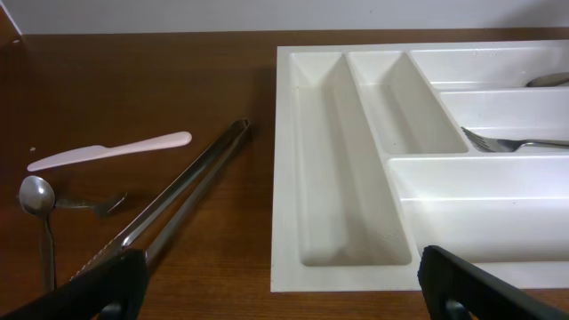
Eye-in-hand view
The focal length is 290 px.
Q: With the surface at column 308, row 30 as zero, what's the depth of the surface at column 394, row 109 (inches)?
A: -7.2 in
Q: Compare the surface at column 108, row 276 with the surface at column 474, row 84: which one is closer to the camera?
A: the surface at column 108, row 276
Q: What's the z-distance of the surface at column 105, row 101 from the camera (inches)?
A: 15.9 in
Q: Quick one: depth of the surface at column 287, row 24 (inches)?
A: 21.8 in
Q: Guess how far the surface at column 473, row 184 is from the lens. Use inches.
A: 10.4 in
